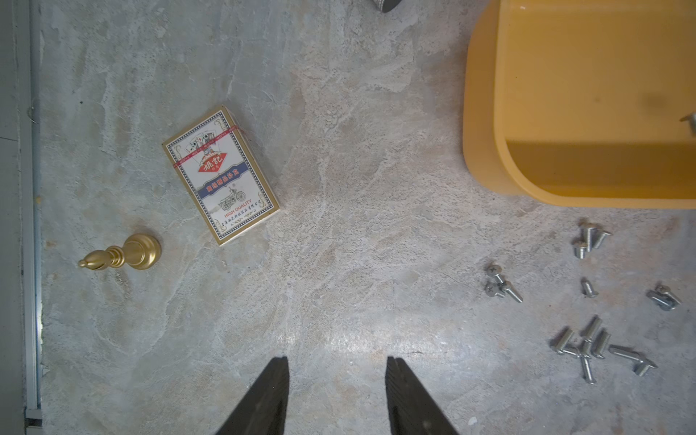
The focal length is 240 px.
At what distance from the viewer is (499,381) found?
0.220 m

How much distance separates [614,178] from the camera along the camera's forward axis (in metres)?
0.201

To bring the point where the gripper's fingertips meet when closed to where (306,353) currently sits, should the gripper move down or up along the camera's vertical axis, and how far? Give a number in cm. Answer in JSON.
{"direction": "down", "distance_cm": 5.7}

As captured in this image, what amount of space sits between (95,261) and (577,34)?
389 mm

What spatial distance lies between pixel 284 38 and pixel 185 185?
0.449ft

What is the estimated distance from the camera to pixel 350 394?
0.728 ft

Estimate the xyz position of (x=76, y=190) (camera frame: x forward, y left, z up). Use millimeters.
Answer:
(209, 228, 29)

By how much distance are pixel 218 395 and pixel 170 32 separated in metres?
0.296

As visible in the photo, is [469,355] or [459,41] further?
[469,355]

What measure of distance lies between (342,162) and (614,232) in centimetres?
23.9

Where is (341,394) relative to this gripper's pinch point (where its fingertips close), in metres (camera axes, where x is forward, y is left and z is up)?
(0.127, -0.001, -0.094)

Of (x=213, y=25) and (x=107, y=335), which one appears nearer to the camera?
(x=213, y=25)

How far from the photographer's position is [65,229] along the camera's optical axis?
0.696 feet

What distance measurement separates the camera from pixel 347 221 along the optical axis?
210mm

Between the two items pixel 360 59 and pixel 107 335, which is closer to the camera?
pixel 360 59

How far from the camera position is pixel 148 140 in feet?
0.674

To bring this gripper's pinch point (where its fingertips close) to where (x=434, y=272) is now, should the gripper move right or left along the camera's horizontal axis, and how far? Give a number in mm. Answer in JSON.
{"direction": "right", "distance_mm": 82}

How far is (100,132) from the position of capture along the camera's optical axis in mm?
205

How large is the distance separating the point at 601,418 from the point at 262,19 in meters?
0.443

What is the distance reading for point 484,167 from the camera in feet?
0.555

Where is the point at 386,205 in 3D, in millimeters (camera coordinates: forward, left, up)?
(209, -39, 16)

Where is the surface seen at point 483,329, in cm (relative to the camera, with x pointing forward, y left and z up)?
(21.6, -12.7, -8.7)

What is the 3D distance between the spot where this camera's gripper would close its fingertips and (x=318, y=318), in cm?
12.6

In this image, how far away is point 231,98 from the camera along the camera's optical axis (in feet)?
0.664

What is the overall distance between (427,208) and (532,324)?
0.444ft
